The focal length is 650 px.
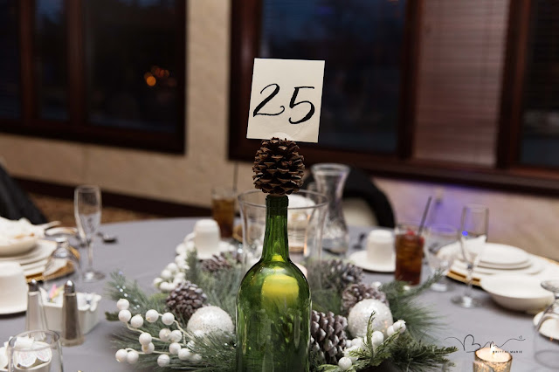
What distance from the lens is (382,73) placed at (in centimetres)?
412

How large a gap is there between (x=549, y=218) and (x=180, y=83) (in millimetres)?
2574

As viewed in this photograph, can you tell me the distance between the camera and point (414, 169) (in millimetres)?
3850

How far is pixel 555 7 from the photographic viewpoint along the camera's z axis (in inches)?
136

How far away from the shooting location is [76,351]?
1.09 m

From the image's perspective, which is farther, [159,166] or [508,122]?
[159,166]

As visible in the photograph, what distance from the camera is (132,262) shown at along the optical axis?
158cm

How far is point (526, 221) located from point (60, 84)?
153 inches

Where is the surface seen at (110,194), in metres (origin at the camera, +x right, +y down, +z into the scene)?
(-1.32, 0.06, 5.05)

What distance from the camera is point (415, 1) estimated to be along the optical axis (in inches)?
147

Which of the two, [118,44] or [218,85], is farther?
[118,44]

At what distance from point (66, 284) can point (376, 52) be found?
3330 millimetres

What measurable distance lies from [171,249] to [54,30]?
4272 millimetres

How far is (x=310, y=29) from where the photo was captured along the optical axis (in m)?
4.29

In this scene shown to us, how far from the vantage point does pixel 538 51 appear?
3531 millimetres

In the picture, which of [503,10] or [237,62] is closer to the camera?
[503,10]

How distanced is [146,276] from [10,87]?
190 inches

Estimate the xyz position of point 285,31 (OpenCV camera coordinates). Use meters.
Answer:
(0.04, -1.04, 4.36)

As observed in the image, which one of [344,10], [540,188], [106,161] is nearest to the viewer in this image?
[540,188]

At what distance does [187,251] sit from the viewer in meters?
1.33

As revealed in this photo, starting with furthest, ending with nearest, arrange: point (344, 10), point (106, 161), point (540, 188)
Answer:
point (106, 161) → point (344, 10) → point (540, 188)

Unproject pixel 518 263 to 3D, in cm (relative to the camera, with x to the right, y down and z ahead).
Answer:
(56, 18, 153)

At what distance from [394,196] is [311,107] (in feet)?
10.3
